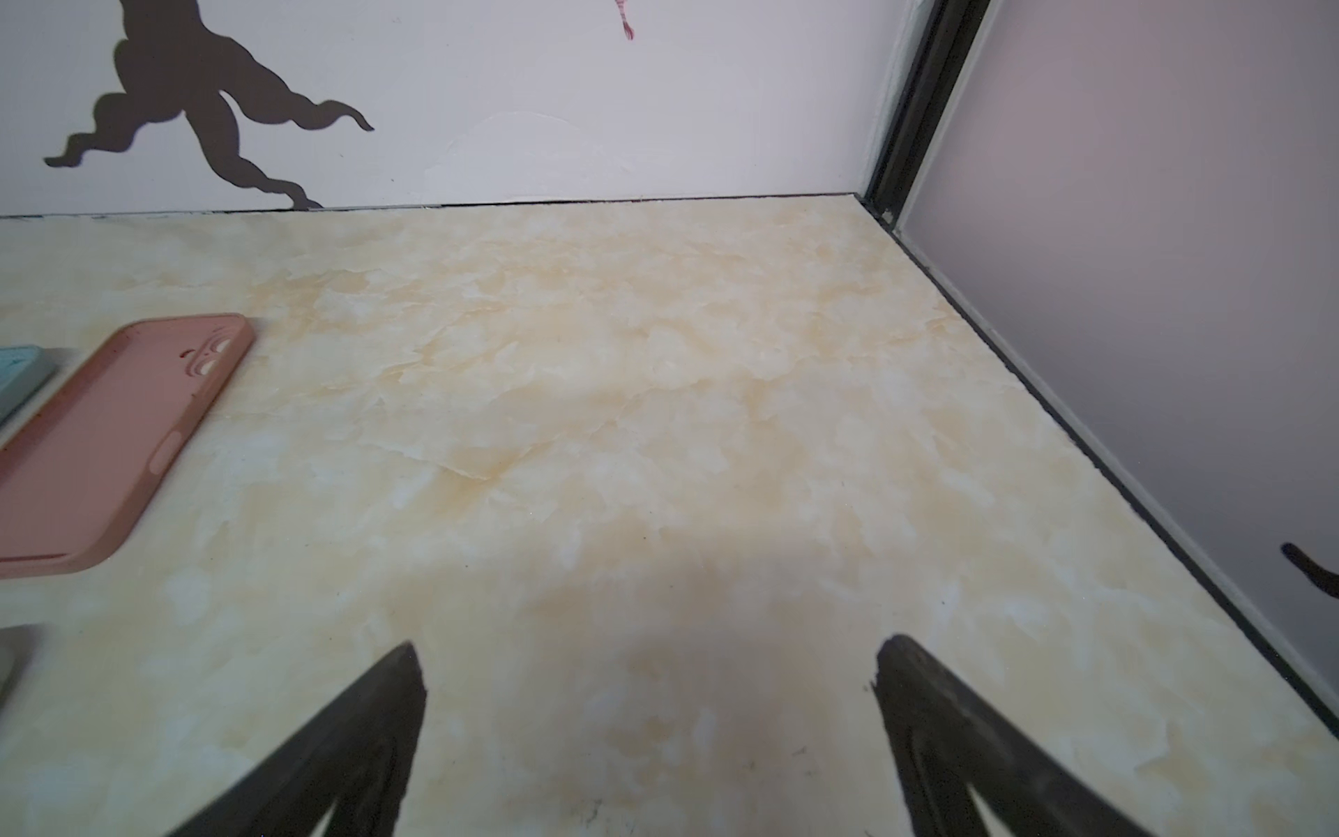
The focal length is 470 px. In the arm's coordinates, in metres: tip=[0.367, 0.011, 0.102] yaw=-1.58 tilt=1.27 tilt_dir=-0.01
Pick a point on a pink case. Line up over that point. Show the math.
Pink case: pixel (109, 441)
Spot straight below the gripper: (640, 764)
Offset right in the picture ~ -0.267 m
Offset up in the picture ~ 0.124 m
Picture right, in the arm's axes = (cos(yaw), sin(yaw)) = (cos(-1.58), sin(-1.58)) = (-0.009, -1.000)
Picture up, in the arm's axes = (-sin(yaw), cos(yaw)) = (1.000, -0.009)
Move = offset right * picture right + offset up * picture up = -0.267 * (-0.009, -1.000) + 0.124 * (1.000, -0.009) = (0.126, 0.266) m
Goal = tip + move = (0.367, 0.011) + (0.126, 0.266) = (0.493, 0.277) m
Distance to move = sqrt(0.126**2 + 0.266**2) = 0.294 m
Lined up before the move (within 0.02 m)? 0.294 >= 0.02, so no
